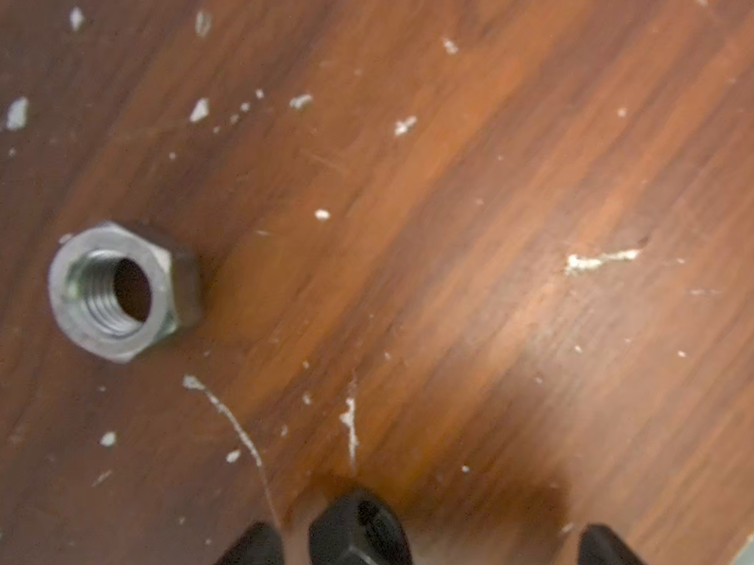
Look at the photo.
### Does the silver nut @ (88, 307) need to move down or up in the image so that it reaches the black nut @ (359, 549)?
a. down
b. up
a. down

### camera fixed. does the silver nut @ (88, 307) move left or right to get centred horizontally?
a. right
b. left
a. right

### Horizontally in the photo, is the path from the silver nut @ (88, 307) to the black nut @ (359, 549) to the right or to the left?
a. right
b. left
a. right

